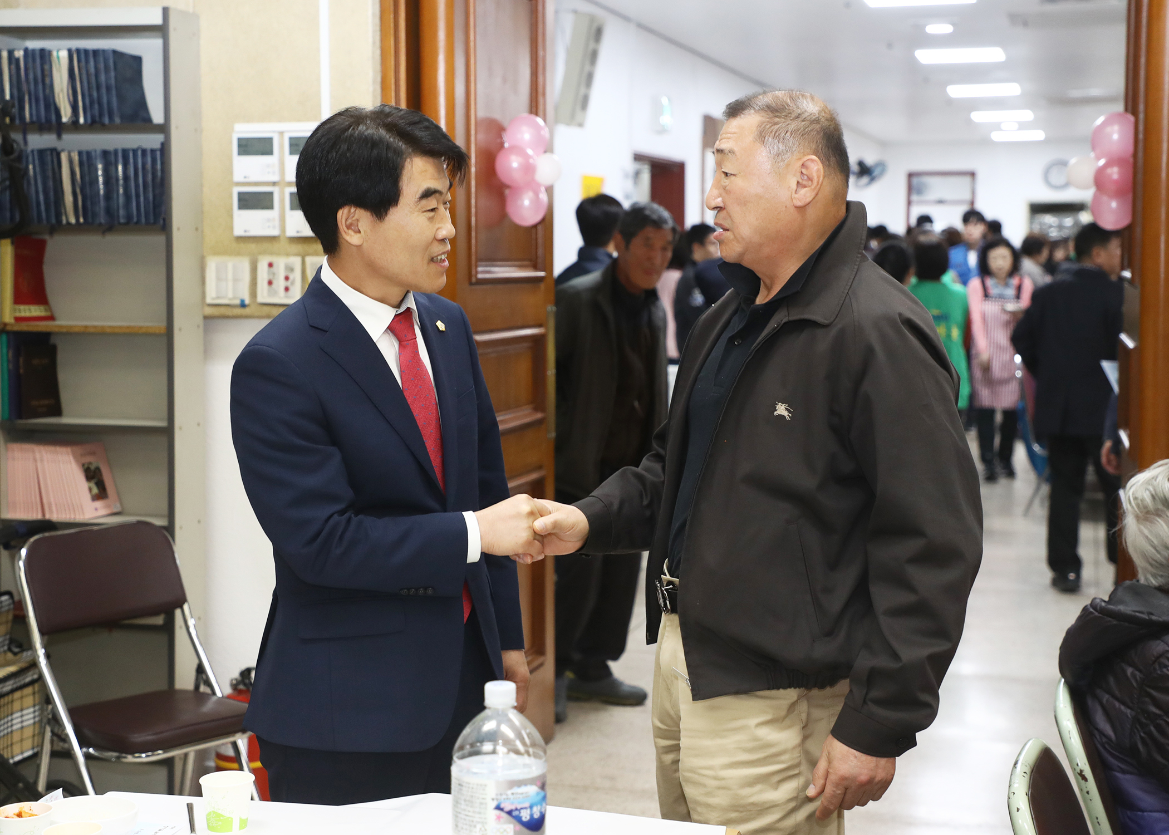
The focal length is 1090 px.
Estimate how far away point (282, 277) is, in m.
3.193
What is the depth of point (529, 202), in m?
3.482
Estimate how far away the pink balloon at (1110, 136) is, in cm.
333.2
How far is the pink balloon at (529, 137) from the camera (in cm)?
342.6
